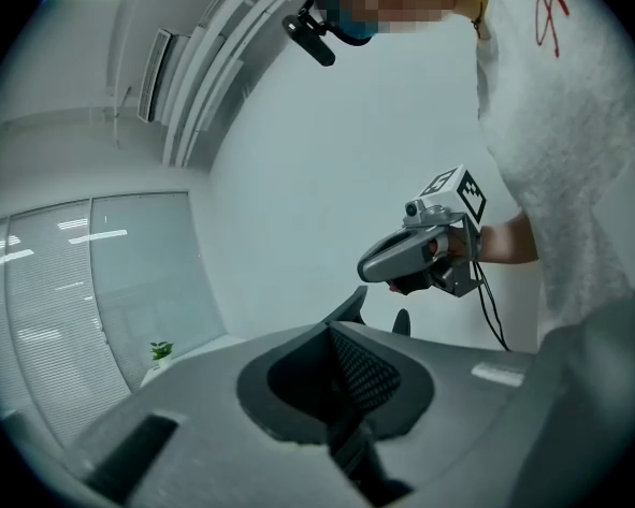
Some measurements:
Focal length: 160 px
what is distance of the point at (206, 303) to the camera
It's 111.9 cm away.
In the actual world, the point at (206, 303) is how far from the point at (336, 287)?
Roughly 110.5 cm in a straight line.
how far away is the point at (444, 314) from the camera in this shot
Roughly 40.8 cm from the viewpoint.
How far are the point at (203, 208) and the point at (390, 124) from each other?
They're about 126.0 cm apart.
